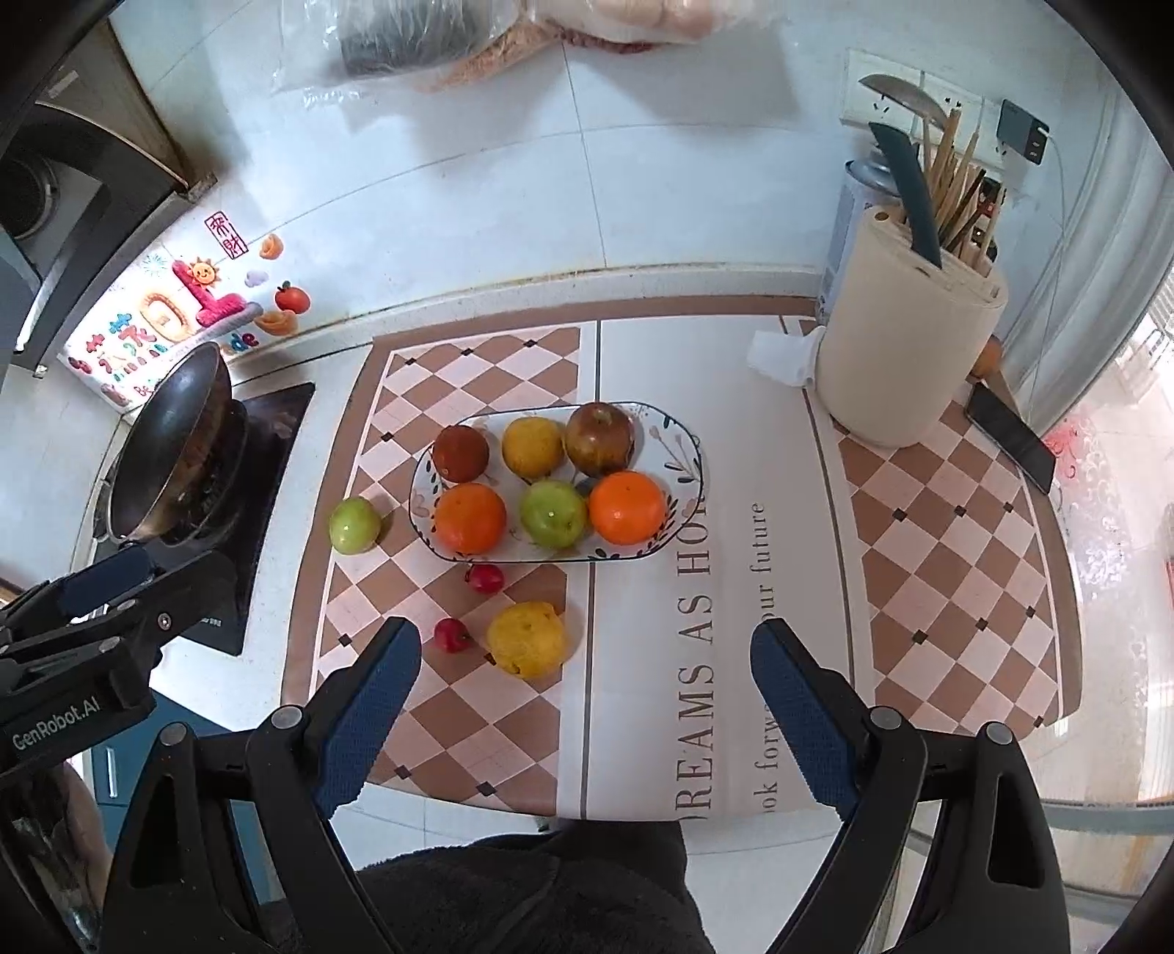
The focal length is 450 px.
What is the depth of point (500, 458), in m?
0.450
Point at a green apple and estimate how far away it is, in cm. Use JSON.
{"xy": [356, 523], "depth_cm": 40.9}
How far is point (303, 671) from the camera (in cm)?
39.1
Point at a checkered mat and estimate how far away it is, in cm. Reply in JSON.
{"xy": [469, 382], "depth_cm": 51.7}
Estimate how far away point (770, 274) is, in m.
0.478
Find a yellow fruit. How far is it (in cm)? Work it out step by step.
Pixel: (526, 639)
Endpoints: (510, 606), (546, 677)
Apparent size = √((546 - 510)² + (677 - 606)²) = 80 px
Actual size ≈ 6.1 cm
Depth = focal length × actual size / apparent size = 450 × 6.1 / 80 = 34.3 cm
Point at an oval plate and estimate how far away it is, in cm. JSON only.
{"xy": [678, 456], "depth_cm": 41.0}
